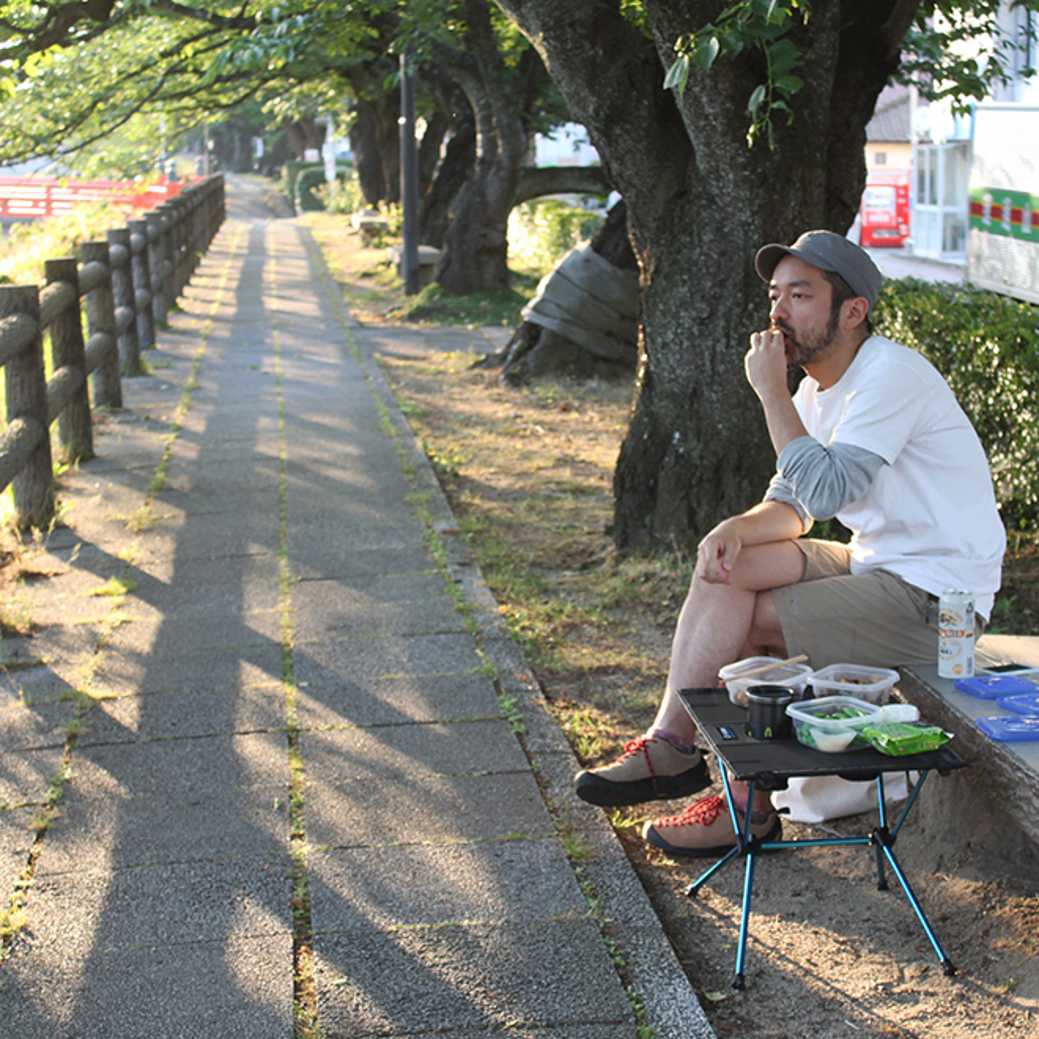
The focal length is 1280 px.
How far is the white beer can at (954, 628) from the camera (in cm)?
301.0
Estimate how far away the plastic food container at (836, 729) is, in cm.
271.7
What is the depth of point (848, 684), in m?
2.98
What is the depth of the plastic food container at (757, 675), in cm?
302.0
